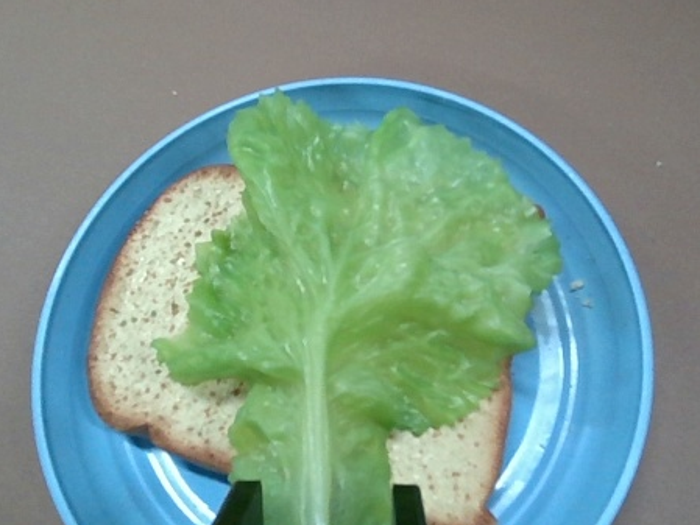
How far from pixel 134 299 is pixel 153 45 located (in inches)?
5.53

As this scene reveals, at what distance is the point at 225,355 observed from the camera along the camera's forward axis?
0.18m

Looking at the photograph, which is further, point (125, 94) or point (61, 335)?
point (125, 94)

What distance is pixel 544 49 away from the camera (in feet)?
0.88

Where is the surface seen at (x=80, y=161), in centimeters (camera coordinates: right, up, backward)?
(-11.5, 4.3, -26.4)

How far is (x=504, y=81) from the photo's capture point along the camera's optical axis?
10.35 inches

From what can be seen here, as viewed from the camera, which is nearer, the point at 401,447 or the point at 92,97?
the point at 401,447

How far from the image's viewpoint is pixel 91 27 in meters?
0.30

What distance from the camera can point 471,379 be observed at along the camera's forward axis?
18.4 centimetres

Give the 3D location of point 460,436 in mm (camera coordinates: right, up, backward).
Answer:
(34, -54, -182)

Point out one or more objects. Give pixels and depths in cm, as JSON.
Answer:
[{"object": "green lettuce leaf", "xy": [365, 282], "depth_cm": 17.7}, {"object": "blue plate", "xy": [601, 377], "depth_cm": 19.0}]

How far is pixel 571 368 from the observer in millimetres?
197

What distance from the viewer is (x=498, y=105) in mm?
258

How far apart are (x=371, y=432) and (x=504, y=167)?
0.11 meters

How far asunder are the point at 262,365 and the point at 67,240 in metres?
0.13

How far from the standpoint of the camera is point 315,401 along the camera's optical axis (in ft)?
0.51

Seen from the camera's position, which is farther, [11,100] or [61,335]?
[11,100]

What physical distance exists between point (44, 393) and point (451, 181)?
0.15 meters
